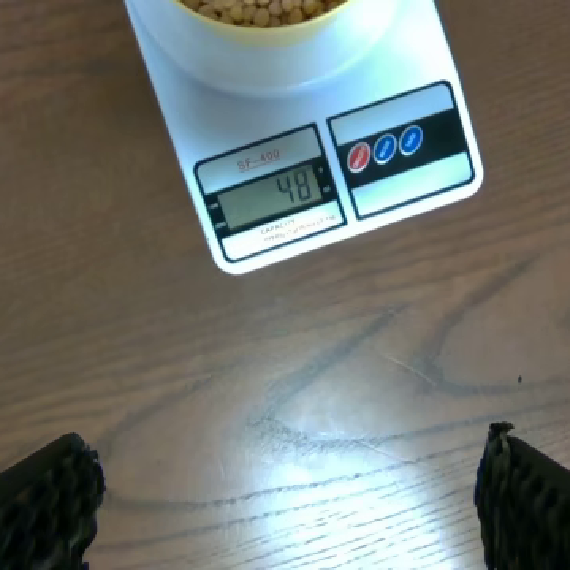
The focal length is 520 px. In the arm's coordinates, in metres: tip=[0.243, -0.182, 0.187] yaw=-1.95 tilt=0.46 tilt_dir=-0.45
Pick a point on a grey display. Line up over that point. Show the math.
Grey display: at (274, 195)
Going straight down, the gripper lands at: (278, 345)
Error right in the picture ~ -0.003 m
Error up in the picture ~ 0.081 m
Picture right, in the arm's axes = (cos(yaw), sin(yaw)) = (cos(-1.95), sin(-1.95)) = (-0.370, -0.929)
Picture up, in the arm's axes = (-sin(yaw), cos(yaw)) = (0.929, -0.370)
Move = error right * picture right + error up * picture up = -0.003 * (-0.370, -0.929) + 0.081 * (0.929, -0.370) = (0.076, -0.027) m
New position = tip + move = (0.243, -0.182) + (0.076, -0.027) = (0.319, -0.209) m
Distance to move = sqrt(0.076**2 + (-0.027)**2) = 0.081 m
Already lined up (within 0.02 m)? 0.081 >= 0.02, so no
